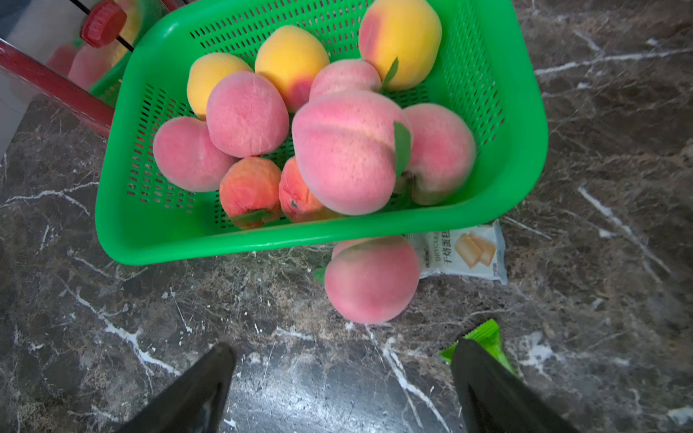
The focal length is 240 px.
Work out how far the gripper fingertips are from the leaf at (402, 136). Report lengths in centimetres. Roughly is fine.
11 cm
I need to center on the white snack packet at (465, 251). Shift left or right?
right
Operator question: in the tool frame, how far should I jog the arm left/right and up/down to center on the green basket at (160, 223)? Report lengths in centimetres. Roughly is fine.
20 cm to the left, then 4 cm down
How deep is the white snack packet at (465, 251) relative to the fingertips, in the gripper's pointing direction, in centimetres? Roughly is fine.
12 cm
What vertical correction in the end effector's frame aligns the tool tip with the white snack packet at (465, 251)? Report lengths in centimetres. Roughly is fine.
4 cm down
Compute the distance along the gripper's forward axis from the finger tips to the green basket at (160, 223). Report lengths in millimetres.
167 mm
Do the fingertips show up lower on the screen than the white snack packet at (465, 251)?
yes
